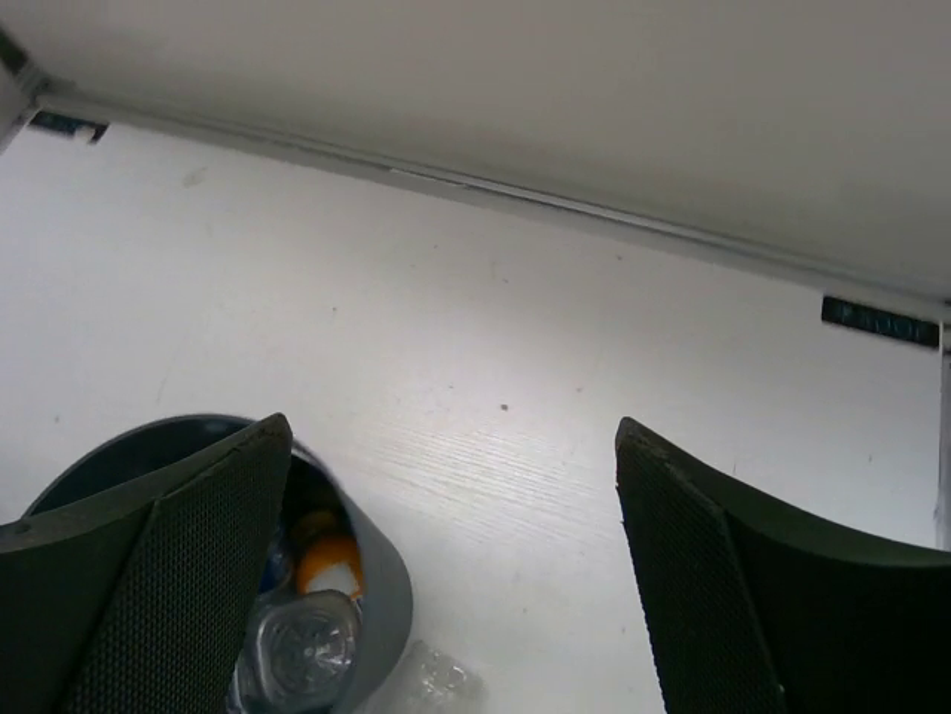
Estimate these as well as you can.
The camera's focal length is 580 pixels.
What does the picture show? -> It shows a wrist-camera view of two dark gripper fingers above a white surface, with a partly hidden bin of assorted items at the lower left.
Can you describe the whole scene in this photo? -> Two dark, ridged gripper fingers reach in from the lower left and lower right over a scuffed white surface. Behind the left one is a dark round bin holding clear plastic items and something orange and white, with another clear plastic item lying beside it. A pale vertical panel runs along the back, with small dark labels near its base.
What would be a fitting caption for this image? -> A robot gripper hovers over a white surface beside a dark bin of plastic items.
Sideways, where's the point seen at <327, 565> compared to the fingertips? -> left: 4.2 inches
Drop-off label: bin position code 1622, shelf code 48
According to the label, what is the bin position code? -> The bin position code is 1622.
